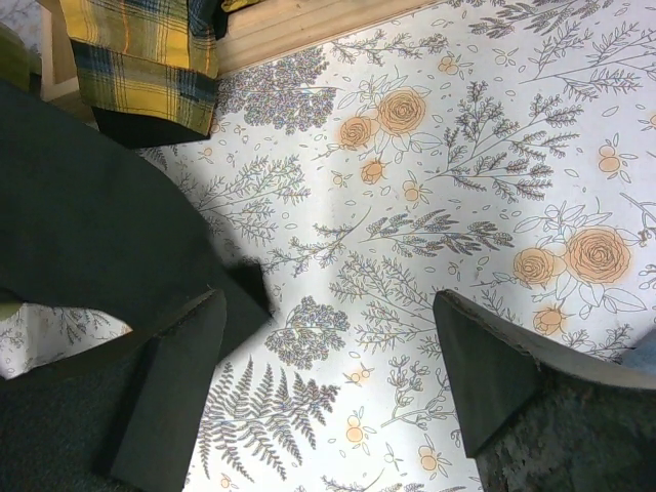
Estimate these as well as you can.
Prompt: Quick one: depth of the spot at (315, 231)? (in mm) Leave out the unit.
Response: 342

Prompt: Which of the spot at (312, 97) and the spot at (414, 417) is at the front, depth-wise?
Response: spot at (414, 417)

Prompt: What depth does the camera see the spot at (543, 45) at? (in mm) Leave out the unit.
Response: 304

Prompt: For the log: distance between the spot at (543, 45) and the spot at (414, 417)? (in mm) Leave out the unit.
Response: 299

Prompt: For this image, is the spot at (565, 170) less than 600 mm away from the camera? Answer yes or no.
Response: yes

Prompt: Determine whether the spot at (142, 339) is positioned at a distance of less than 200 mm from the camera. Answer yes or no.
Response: yes

